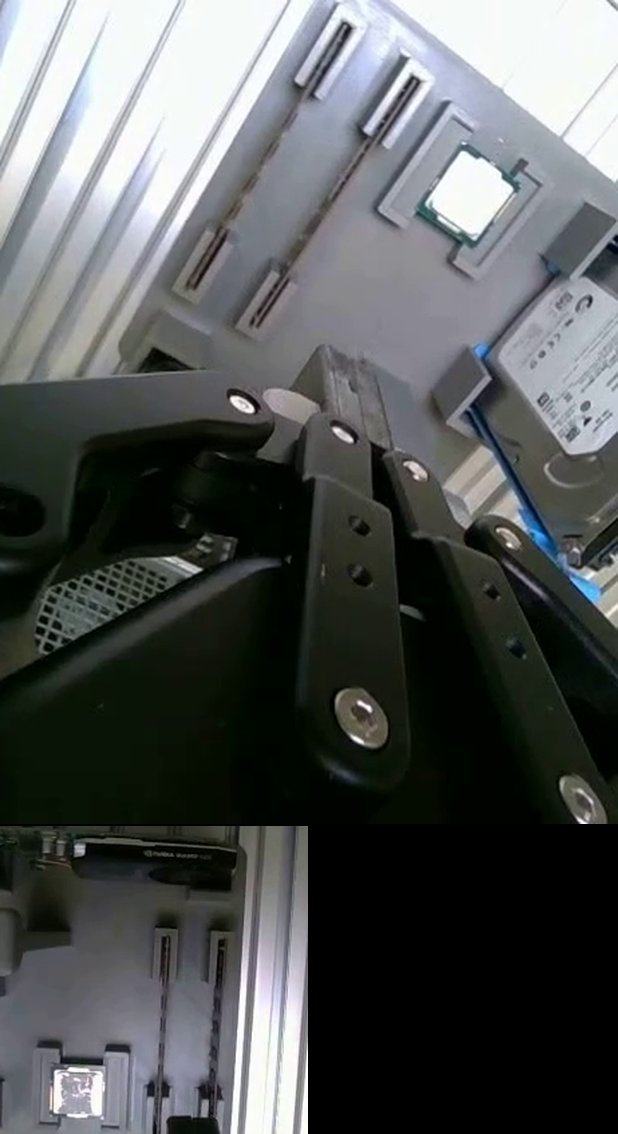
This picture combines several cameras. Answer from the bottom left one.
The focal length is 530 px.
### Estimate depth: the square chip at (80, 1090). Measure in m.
0.355 m

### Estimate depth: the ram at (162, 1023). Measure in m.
0.358 m

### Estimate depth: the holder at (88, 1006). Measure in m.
0.360 m

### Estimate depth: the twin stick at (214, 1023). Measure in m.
0.361 m

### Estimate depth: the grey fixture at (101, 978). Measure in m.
0.358 m

